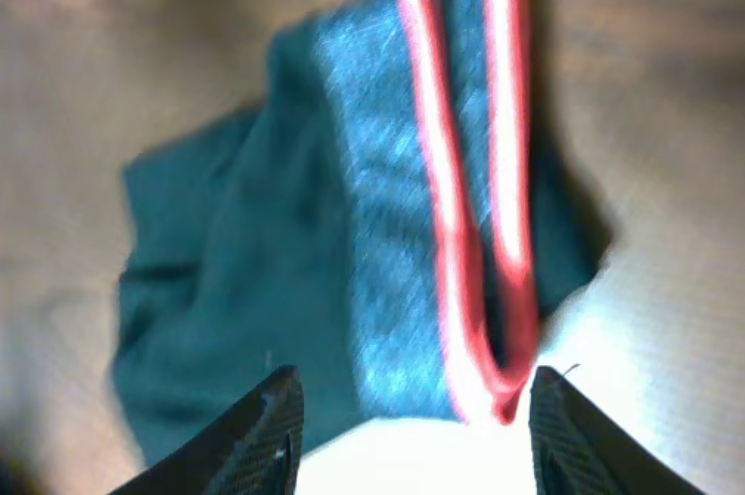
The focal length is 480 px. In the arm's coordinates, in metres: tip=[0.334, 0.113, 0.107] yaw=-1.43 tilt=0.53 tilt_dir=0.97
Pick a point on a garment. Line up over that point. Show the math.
Garment: at (279, 276)
Going straight down, the gripper lands at: (515, 305)
Gap right in the image: about -0.117 m
Gap up in the image: about 0.000 m
Image right, in the arm's axes = (cos(yaw), sin(yaw)) = (cos(-1.43), sin(-1.43)) = (0.140, -0.990)
Image up, in the arm's axes = (-sin(yaw), cos(yaw)) = (0.990, 0.140)
Move = gap right * image right + gap up * image up = -0.117 * (0.140, -0.990) + 0.000 * (0.990, 0.140) = (-0.016, 0.116) m
New position = tip + move = (0.334, 0.113) + (-0.016, 0.116) = (0.318, 0.229) m
Distance to move = sqrt((-0.016)^2 + 0.116^2) = 0.117 m
Already lined up (within 0.02 m)? 0.117 >= 0.02, so no
